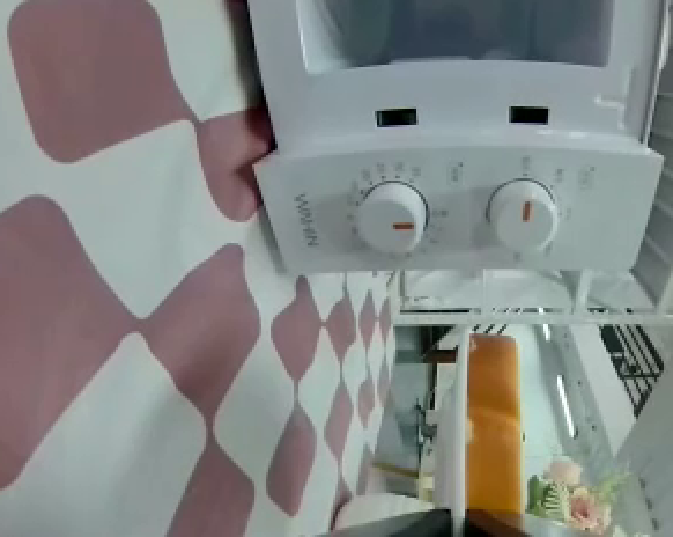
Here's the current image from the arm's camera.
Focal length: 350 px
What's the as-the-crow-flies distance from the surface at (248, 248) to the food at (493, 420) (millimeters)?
Around 188 mm
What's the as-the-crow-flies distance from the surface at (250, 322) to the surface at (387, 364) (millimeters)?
Around 411 mm
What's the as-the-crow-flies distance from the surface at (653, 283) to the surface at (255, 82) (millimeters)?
Around 1789 mm
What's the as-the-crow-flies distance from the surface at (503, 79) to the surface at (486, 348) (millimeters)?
Around 155 mm
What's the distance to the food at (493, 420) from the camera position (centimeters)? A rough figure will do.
Around 11 cm
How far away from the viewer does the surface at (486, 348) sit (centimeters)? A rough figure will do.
Around 12 cm
